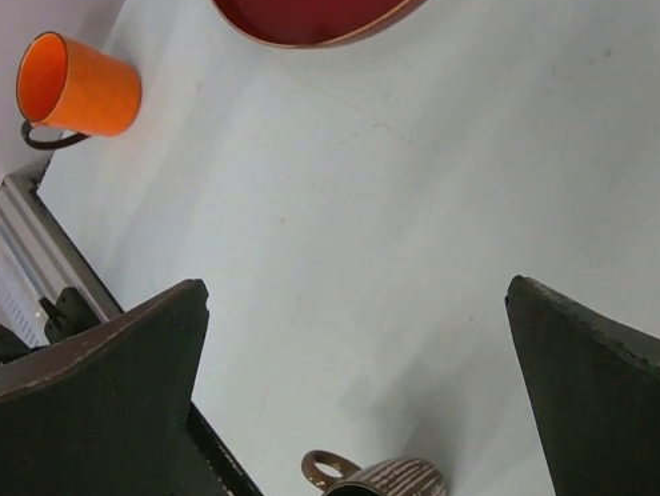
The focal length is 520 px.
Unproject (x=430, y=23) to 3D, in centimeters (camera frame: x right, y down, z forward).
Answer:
(7.5, -16.8, 38.0)

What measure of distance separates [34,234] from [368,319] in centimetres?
47.7

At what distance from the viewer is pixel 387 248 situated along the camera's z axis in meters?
0.393

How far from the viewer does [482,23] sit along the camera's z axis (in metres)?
0.358

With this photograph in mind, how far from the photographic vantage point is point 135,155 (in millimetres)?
562

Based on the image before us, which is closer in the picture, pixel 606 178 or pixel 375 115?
pixel 606 178

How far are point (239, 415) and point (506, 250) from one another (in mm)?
275

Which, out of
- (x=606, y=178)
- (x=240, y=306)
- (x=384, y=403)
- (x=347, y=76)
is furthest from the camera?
(x=240, y=306)

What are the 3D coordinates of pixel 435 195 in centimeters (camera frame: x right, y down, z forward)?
(7.6, -3.8, 37.3)

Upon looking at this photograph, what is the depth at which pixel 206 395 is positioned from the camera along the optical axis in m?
0.493

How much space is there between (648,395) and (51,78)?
0.609 metres

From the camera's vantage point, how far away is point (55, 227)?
648 mm

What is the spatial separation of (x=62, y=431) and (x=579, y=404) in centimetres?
9.1

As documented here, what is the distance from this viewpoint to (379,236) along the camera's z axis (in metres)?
0.397

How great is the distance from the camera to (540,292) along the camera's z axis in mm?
124

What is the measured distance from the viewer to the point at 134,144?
564 mm

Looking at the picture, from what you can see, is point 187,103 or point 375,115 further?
point 187,103

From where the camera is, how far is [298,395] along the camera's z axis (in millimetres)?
434

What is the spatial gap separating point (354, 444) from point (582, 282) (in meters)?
0.208

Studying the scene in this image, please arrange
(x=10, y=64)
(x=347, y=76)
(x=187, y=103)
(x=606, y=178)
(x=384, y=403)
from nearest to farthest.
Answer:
(x=606, y=178) → (x=384, y=403) → (x=347, y=76) → (x=187, y=103) → (x=10, y=64)

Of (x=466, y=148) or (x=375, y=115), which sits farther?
(x=375, y=115)

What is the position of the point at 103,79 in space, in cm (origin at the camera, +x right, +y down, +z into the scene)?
(-22.3, -16.6, 51.9)

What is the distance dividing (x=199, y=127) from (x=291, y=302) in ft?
0.658
